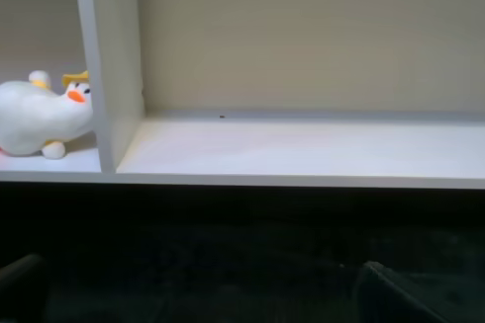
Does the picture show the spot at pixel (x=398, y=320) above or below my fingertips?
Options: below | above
below
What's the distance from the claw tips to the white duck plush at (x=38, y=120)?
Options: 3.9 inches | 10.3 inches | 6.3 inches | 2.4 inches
10.3 inches
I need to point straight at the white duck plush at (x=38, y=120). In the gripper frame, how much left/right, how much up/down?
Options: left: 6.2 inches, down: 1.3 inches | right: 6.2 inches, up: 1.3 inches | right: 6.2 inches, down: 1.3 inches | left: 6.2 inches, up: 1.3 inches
left: 6.2 inches, down: 1.3 inches
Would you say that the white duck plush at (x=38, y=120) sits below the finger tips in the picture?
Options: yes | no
no
